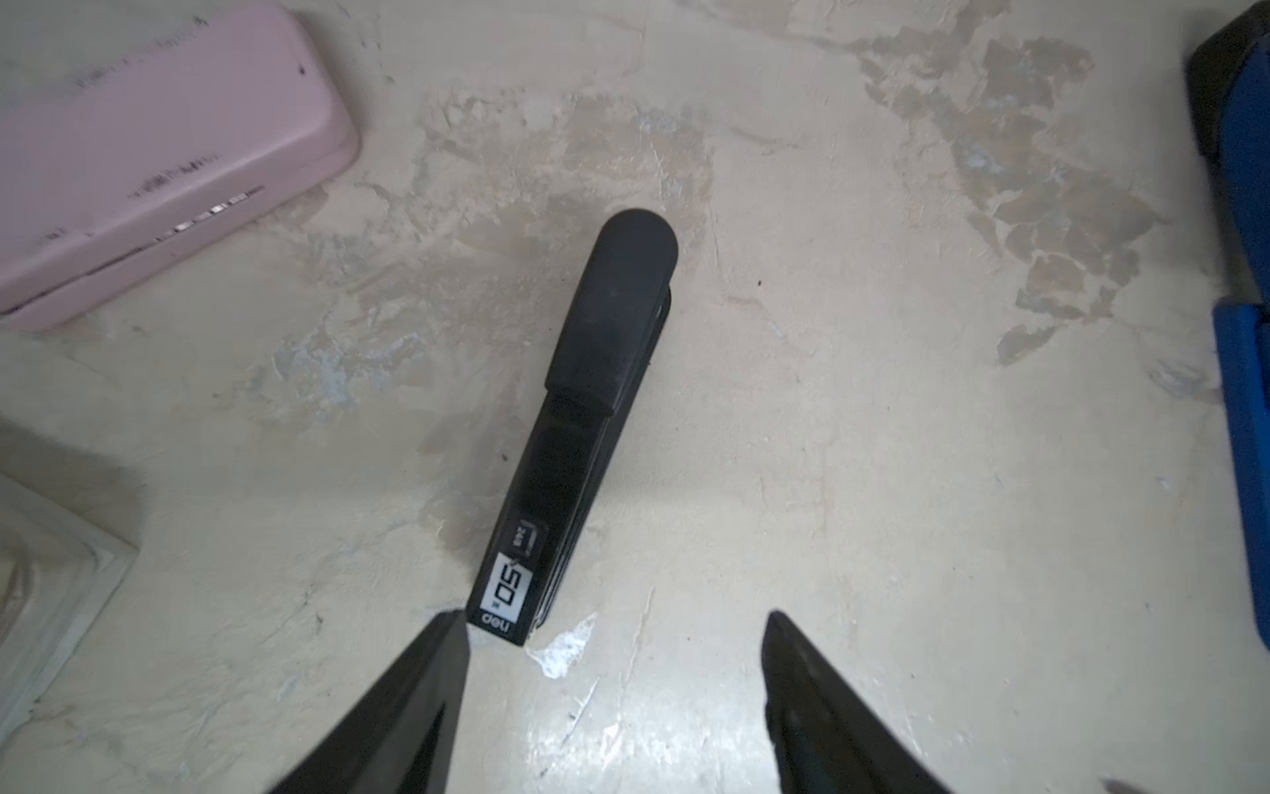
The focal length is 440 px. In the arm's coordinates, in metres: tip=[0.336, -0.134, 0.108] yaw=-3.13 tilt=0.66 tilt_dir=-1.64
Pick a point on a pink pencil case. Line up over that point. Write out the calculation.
Pink pencil case: at (161, 150)
Spot straight below the gripper: (592, 559)
Offset right in the picture ≈ -0.170 m
Offset up in the picture ≈ 0.151 m
Picture right, in the arm's axes = (cos(yaw), sin(yaw)) = (cos(-3.13), sin(-3.13)) = (-1.000, -0.012)
Picture up, in the arm's axes = (-sin(yaw), cos(yaw)) = (0.012, -1.000)
Move = offset right × picture right + offset up × picture up = -0.170 × (-1.000, -0.012) + 0.151 × (0.012, -1.000) = (0.172, -0.149) m
Goal = tip + move = (0.336, -0.134) + (0.172, -0.149) = (0.508, -0.283) m
Distance to move = √(0.172² + (-0.149)²) = 0.228 m
Lined up before moving (within 0.02 m)? 0.228 ≥ 0.02, so no
